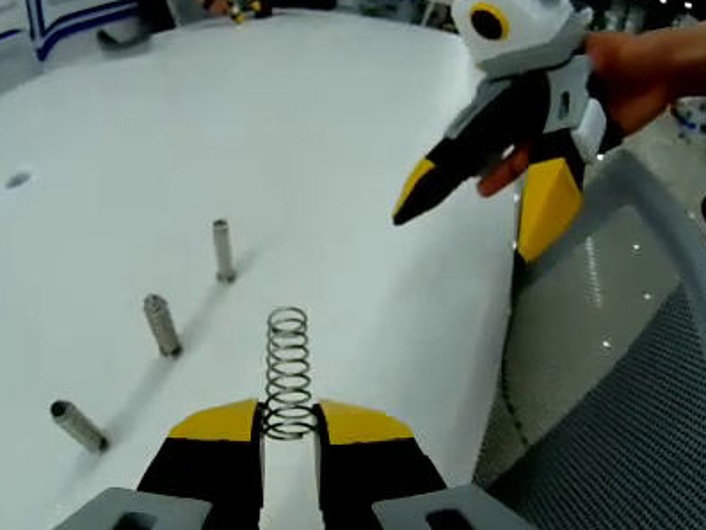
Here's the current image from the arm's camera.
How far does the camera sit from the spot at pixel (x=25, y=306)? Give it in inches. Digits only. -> 9.3
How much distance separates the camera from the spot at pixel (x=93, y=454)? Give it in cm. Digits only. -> 17.8
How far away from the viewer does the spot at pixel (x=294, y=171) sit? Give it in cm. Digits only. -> 43.2
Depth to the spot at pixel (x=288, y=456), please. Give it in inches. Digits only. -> 8.3
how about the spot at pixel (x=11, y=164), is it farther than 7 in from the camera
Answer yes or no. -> Yes
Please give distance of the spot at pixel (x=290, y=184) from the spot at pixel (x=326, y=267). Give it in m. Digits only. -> 0.133
